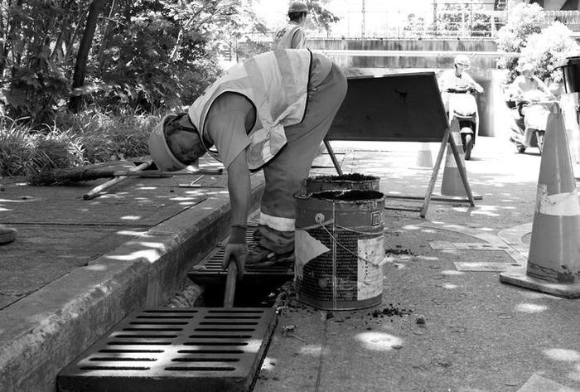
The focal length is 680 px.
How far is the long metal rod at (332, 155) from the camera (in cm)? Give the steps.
Endpoints: (326, 140), (341, 174)
Actual size ~ 38.3 cm
Apparent size = sqrt((341 - 326)**2 + (174 - 140)**2) = 37 px
Depth = focal length * actual size / apparent size = 680 * 38.3 / 37 = 703.9 cm
